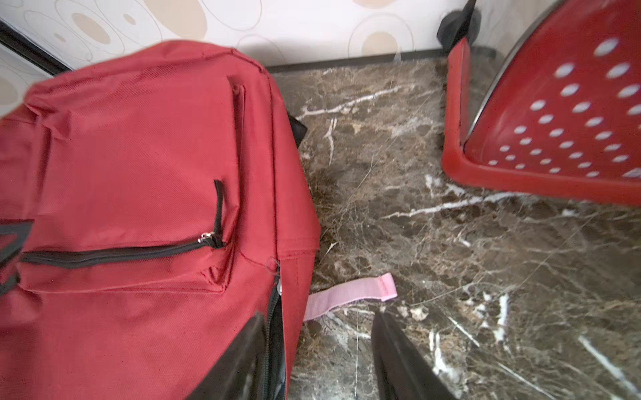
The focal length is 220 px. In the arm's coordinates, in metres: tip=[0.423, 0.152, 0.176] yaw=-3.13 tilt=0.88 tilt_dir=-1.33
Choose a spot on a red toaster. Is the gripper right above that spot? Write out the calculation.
Red toaster: at (555, 121)
Going straight down, the gripper lands at: (361, 309)
Error right in the picture ≈ 0.147 m
Error up in the picture ≈ 0.113 m
Picture right, in the arm's axes = (cos(yaw), sin(yaw)) = (cos(-3.13), sin(-3.13)) = (-1.000, -0.012)
Picture up, in the arm's axes = (-sin(yaw), cos(yaw)) = (0.012, -1.000)
Move = error right × picture right + error up × picture up = 0.147 × (-1.000, -0.012) + 0.113 × (0.012, -1.000) = (-0.146, -0.115) m
Target = tip + move = (0.423, 0.152) + (-0.146, -0.115) = (0.277, 0.037) m
Distance to move = √((-0.146)² + (-0.115)²) = 0.186 m
Lined up (within 0.02 m)? 0.186 ≥ 0.02, so no
